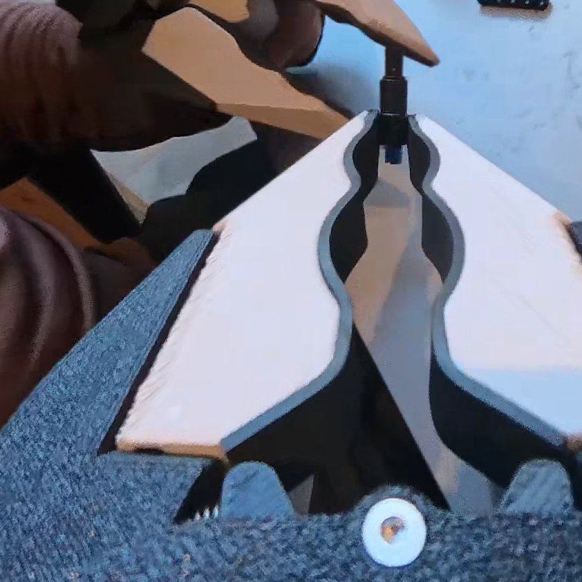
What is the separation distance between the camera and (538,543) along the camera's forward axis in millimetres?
53

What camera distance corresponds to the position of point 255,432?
7.1 cm

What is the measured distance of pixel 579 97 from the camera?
0.683ft

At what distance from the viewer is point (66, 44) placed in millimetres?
339

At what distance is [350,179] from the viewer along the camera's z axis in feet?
0.346

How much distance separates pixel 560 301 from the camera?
3.05 inches

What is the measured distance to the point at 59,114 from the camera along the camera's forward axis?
36.9cm

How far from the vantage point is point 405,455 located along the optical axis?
0.198 meters
